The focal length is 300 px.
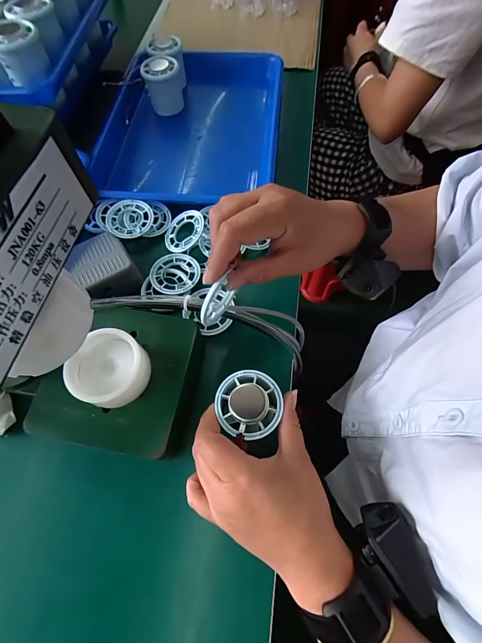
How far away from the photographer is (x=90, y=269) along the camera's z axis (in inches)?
12.94

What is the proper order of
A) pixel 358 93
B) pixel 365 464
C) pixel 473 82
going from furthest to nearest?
pixel 358 93, pixel 473 82, pixel 365 464

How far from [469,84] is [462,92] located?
14mm

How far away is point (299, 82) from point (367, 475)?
2.126 ft

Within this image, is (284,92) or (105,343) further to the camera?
(284,92)

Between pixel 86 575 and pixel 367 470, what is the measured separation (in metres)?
0.62

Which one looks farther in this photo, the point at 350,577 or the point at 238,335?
the point at 238,335

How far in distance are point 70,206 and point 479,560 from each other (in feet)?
0.88

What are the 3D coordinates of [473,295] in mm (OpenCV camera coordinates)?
(170, -19, 222)

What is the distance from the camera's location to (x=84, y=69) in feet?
1.57

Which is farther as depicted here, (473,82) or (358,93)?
(358,93)

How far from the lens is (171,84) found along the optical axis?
0.45m

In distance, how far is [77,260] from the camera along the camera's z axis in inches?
13.42

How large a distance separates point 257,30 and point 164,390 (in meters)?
0.81

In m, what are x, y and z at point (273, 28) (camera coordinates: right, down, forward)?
(0.071, -0.635, 0.658)

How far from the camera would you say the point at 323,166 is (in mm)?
789

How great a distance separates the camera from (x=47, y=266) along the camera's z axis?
106 mm

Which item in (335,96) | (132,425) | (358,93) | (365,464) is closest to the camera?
(132,425)

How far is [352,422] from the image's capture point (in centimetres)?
31.3

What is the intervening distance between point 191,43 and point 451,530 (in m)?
1.02

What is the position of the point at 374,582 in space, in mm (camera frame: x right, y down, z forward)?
(91, 178, 207)

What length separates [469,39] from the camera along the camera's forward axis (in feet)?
1.35

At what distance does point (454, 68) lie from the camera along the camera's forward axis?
1.447 feet
